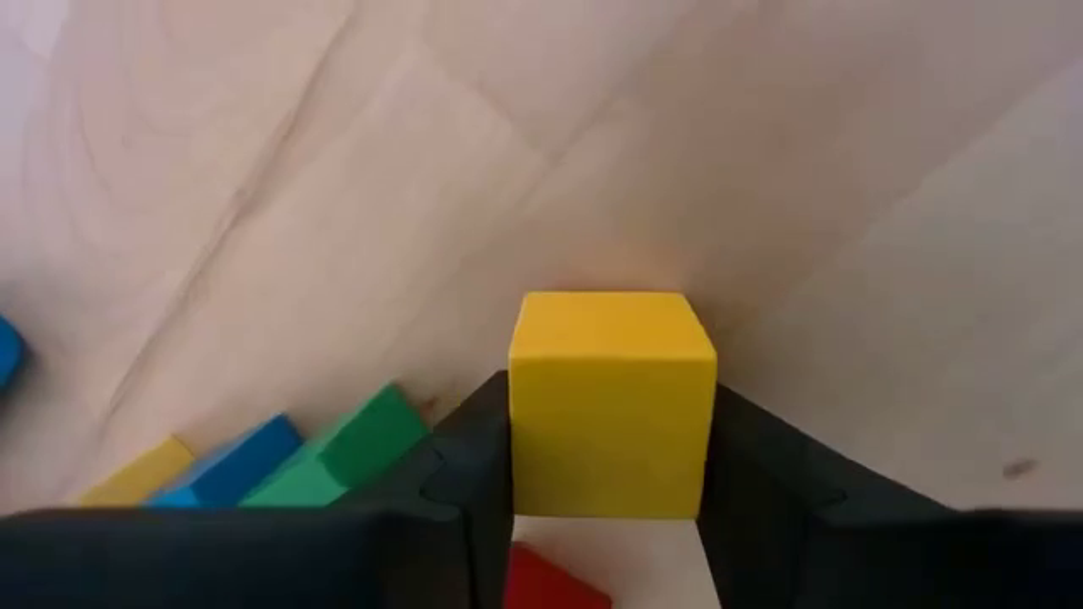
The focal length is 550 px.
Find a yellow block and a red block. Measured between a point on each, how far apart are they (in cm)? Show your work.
Yellow block: pixel (611, 357), depth ≈ 7.9 cm
Red block: pixel (547, 582), depth ≈ 12.2 cm
Gap across the image ≈ 5.5 cm
Depth gap = 12.2 − 7.9 = 4.3 cm
Straight-line distance = √(gap across the image² + depth gap²) = √(5.5² + 4.3²) = 7.0 cm
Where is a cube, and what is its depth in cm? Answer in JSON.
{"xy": [335, 464], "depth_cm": 9.9}
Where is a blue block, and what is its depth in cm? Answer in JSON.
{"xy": [234, 467], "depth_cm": 11.4}
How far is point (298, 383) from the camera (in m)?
0.125
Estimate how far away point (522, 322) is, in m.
0.092
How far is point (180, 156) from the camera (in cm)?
11.2
